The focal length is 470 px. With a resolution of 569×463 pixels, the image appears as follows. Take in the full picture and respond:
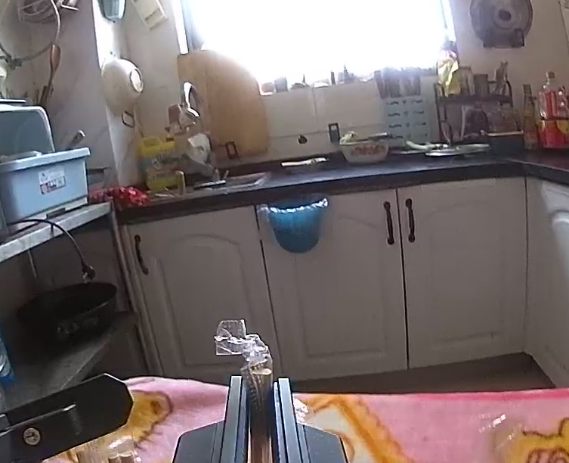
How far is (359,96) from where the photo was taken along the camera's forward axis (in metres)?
1.80

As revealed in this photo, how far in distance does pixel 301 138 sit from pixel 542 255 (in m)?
1.04

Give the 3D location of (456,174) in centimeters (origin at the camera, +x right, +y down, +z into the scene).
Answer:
(49.7, -17.2, 128.0)

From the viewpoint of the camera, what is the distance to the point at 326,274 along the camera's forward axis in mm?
1364

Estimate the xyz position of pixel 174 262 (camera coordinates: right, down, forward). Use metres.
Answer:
(-0.334, 0.093, 1.391)

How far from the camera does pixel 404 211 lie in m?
1.31

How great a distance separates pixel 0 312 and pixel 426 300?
131.9 cm

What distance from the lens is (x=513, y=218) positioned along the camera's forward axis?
1286mm

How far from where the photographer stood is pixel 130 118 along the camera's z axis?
5.808 ft

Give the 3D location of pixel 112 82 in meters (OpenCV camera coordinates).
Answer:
(-0.629, -0.571, 1.592)

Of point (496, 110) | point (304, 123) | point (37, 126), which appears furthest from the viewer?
point (304, 123)

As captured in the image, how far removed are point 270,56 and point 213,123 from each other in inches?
15.08

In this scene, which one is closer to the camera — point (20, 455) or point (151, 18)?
point (20, 455)

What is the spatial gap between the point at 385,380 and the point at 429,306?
0.28m

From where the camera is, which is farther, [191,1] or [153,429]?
[191,1]

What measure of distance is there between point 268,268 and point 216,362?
0.37 m

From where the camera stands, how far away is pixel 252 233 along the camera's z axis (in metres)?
1.35

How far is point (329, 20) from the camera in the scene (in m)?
1.82

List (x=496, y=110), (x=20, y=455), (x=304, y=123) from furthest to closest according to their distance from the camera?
(x=304, y=123), (x=496, y=110), (x=20, y=455)

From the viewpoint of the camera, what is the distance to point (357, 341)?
1.42 m

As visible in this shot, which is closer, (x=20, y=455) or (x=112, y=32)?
(x=20, y=455)

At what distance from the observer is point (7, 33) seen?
1.33 m

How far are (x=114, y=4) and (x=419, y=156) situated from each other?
1292 millimetres
